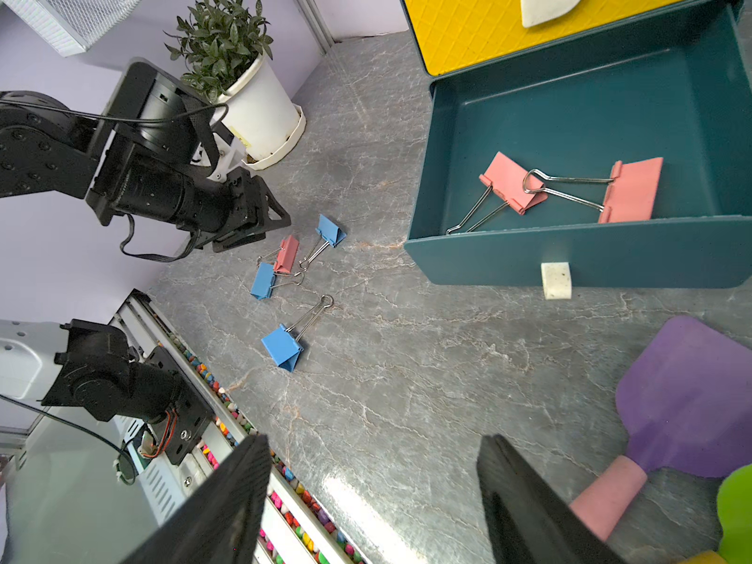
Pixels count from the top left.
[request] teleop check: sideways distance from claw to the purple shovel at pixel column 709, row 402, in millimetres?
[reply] 219mm to the right.
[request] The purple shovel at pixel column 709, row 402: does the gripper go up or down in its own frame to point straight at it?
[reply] Down.
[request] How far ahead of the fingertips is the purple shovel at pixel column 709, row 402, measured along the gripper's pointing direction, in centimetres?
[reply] 8.9cm.
